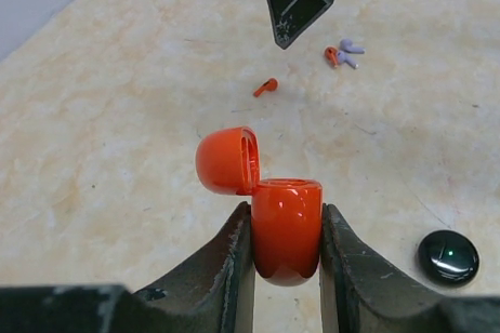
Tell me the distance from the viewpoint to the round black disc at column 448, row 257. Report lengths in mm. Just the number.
340
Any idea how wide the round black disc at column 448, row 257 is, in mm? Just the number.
48
